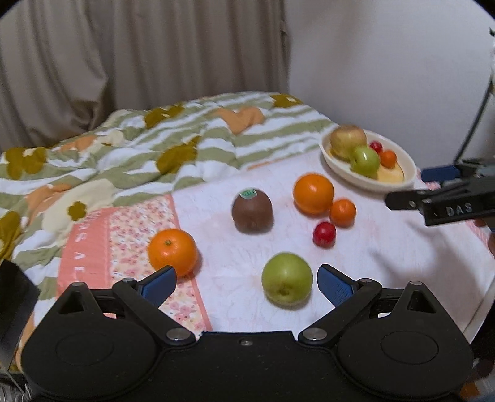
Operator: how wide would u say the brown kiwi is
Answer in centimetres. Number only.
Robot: 5.2
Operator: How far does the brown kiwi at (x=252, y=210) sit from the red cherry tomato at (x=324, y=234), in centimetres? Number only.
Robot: 9.2
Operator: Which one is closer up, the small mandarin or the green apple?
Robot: green apple
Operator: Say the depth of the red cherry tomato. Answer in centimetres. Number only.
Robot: 26.8
